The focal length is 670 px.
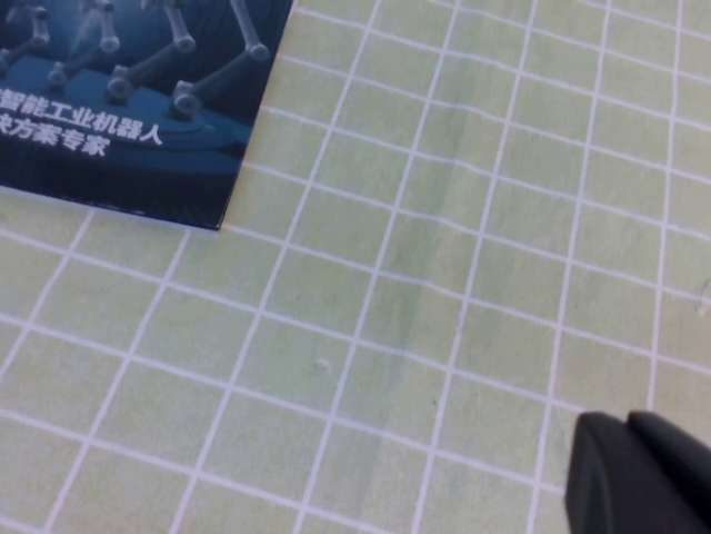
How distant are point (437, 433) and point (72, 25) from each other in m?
0.31

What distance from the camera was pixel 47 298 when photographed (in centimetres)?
32.2

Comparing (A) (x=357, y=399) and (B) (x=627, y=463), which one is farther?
(A) (x=357, y=399)

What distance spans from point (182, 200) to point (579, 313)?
21.2cm

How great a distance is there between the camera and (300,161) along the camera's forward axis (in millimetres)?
371

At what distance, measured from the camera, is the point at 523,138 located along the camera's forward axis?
394 millimetres

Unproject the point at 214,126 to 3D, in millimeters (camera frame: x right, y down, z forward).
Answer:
(-76, -86, 372)

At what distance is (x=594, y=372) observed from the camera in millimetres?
334

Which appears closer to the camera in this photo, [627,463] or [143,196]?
[627,463]

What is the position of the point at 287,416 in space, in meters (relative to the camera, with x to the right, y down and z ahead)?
(-0.030, 0.062, 0.309)

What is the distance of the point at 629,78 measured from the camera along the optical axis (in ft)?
1.39

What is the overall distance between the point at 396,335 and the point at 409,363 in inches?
0.61

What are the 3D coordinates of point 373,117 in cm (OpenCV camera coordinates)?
(1.2, -9.5, 39.0)

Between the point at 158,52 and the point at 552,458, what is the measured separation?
304 millimetres

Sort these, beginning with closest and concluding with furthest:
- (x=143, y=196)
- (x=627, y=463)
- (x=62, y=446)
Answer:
(x=627, y=463)
(x=62, y=446)
(x=143, y=196)

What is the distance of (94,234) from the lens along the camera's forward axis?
1.113 feet

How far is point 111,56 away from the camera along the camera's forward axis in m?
0.39

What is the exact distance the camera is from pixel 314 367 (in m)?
0.32

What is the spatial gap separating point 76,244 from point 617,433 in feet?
0.96

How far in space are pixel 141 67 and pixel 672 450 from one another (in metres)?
0.36

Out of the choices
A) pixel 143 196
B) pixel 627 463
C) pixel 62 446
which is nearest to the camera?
pixel 627 463

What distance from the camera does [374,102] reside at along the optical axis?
0.39 meters
